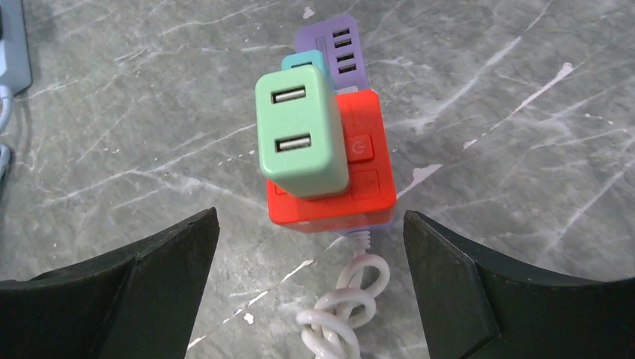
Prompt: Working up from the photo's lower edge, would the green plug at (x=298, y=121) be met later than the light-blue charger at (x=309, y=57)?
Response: no

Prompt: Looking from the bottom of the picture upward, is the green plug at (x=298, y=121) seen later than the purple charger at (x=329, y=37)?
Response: no

